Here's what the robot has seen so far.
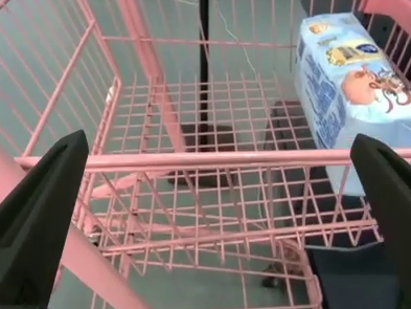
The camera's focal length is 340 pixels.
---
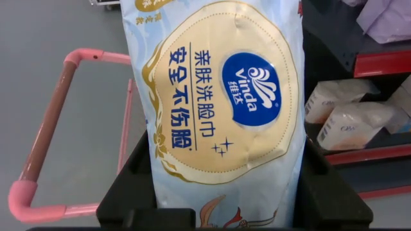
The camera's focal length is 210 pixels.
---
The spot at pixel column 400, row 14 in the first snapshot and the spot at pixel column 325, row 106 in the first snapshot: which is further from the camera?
Farther: the spot at pixel column 400, row 14 in the first snapshot
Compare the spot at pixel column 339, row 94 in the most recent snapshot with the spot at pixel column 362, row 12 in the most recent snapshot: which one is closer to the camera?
Closer: the spot at pixel column 362, row 12 in the most recent snapshot
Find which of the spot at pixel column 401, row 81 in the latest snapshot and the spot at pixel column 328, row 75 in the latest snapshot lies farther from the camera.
It would be the spot at pixel column 328, row 75 in the latest snapshot.
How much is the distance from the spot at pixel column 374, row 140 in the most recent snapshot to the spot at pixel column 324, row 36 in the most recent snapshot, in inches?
Straight line: 20.2 in.
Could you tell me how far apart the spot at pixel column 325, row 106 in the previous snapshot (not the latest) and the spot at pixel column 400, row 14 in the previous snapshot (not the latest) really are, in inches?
Roughly 7.3 in in a straight line.
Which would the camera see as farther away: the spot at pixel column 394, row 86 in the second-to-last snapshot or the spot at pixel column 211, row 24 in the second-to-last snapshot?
I'd go with the spot at pixel column 211, row 24 in the second-to-last snapshot.
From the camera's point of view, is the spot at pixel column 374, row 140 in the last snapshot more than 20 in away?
Yes
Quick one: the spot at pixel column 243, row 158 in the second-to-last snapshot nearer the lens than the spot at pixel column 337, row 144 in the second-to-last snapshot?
Yes
